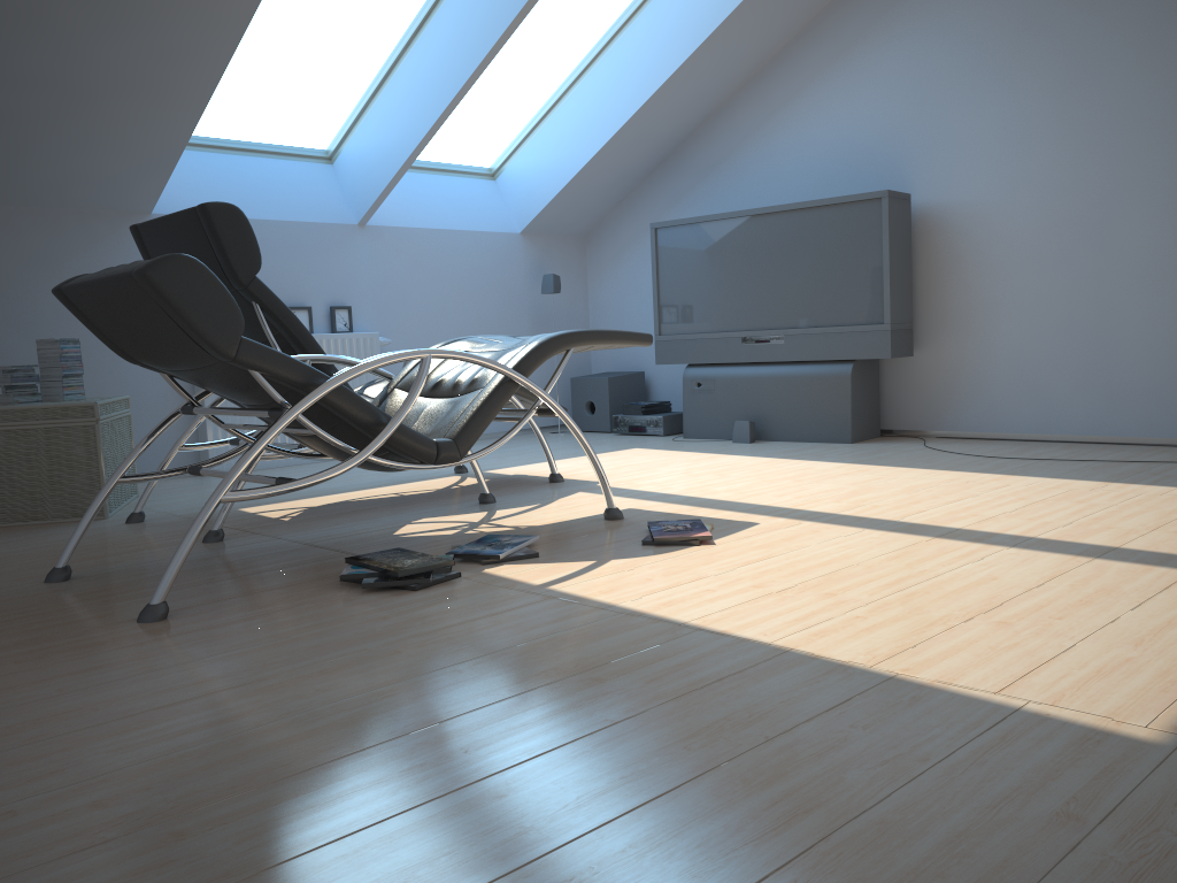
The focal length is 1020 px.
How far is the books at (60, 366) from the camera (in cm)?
477.0
